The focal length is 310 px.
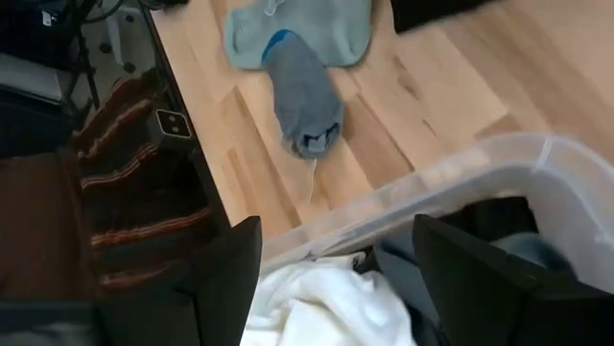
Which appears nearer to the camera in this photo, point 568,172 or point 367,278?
point 568,172

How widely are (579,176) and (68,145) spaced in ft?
2.779

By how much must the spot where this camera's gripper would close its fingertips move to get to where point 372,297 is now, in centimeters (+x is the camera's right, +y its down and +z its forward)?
(2.4, 5.5, 7.4)

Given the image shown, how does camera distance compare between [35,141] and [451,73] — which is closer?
[451,73]

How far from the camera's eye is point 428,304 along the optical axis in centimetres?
17.0

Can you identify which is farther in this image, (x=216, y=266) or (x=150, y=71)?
(x=150, y=71)

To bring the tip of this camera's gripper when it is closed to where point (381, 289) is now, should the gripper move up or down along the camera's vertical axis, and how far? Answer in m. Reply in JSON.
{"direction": "down", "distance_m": 0.052}

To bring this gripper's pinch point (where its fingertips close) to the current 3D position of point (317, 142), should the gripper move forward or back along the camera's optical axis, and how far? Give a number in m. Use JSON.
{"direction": "forward", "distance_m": 0.199}

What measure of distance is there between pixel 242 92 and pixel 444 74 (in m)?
0.243

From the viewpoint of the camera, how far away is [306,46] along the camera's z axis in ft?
1.117

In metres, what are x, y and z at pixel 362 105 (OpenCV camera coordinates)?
(0.048, -0.069, 0.313)

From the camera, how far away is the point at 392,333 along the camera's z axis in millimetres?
168

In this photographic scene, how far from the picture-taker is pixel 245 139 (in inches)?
15.30

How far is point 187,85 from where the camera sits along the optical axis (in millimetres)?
457

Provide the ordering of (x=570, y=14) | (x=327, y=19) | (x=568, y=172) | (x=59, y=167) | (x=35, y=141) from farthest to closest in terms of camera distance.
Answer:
1. (x=35, y=141)
2. (x=59, y=167)
3. (x=327, y=19)
4. (x=570, y=14)
5. (x=568, y=172)

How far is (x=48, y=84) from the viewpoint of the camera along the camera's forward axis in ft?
7.392

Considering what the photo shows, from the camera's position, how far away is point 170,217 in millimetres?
590

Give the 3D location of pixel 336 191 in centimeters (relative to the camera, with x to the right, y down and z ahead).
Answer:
(2.2, 1.9, 31.9)

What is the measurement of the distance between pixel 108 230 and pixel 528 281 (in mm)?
687

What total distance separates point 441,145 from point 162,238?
520 millimetres

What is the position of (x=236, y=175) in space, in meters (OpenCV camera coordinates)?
(-0.098, 0.002, 0.391)

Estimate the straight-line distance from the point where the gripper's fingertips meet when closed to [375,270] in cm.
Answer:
10.2

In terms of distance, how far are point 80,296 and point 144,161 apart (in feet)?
0.911

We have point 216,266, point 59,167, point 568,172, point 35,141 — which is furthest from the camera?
point 35,141

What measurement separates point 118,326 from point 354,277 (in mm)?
169

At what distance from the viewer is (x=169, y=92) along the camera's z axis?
1.582 feet

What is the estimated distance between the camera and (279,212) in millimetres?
353
